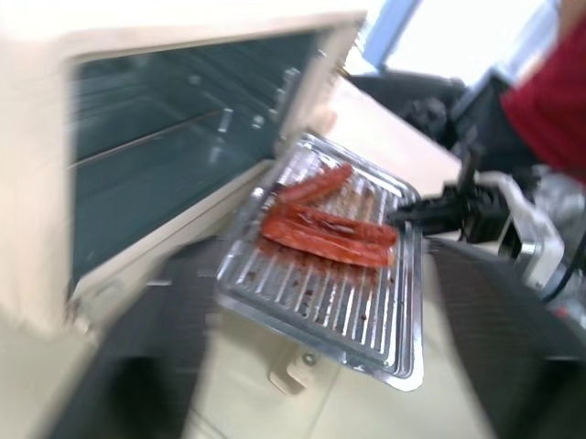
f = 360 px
the surface at <292, 259> camera range: 24.8 centimeters
the surface at <29, 239> depth value: 15.2 centimeters
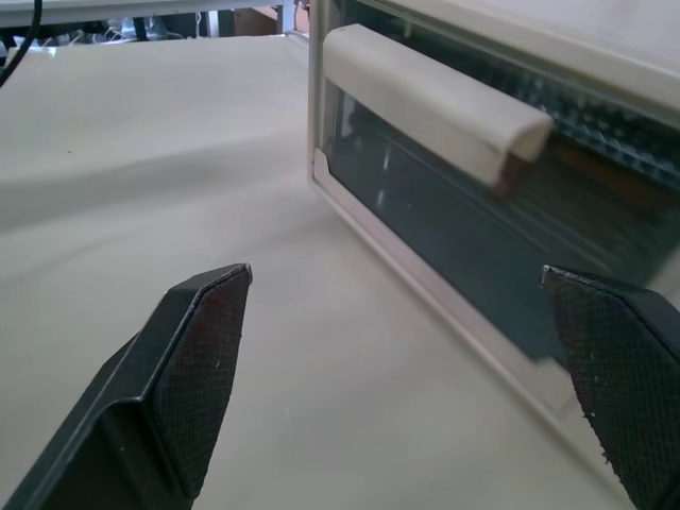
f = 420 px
the surface at <228, 318> camera range: 8.7 centimeters
the surface at <182, 357> depth value: 6.6 centimeters
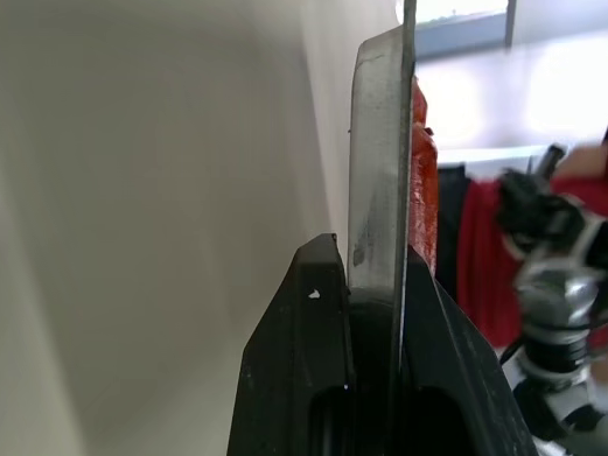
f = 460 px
the surface at <307, 42> camera range: 28.5 centimeters
the surface at <6, 276> depth value: 9.7 centimeters
